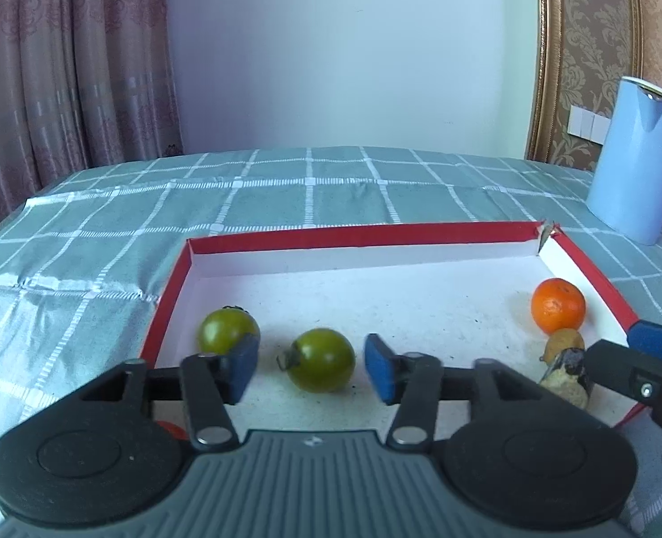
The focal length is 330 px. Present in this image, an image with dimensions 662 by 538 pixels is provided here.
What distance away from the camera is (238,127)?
1069mm

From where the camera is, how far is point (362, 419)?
15.7 cm

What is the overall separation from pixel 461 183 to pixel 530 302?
26.1cm

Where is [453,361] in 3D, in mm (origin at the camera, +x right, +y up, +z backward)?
(75, -56, -187)

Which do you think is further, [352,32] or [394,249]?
[352,32]

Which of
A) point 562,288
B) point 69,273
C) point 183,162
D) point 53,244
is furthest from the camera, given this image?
point 183,162

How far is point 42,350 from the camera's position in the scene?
0.168 meters

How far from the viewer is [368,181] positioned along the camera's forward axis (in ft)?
1.328

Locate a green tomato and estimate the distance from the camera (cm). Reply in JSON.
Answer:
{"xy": [320, 360], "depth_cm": 14.4}

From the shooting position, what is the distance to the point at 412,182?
419 millimetres

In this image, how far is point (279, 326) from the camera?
0.207m

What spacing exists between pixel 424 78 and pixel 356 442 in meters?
1.047

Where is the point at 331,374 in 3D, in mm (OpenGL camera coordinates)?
(1, -47, -144)

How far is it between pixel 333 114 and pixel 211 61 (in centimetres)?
47.2

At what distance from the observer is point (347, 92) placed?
93.9cm

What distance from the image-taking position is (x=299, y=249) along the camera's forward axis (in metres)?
0.246

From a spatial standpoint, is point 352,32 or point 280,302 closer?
point 280,302

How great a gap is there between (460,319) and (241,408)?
150mm
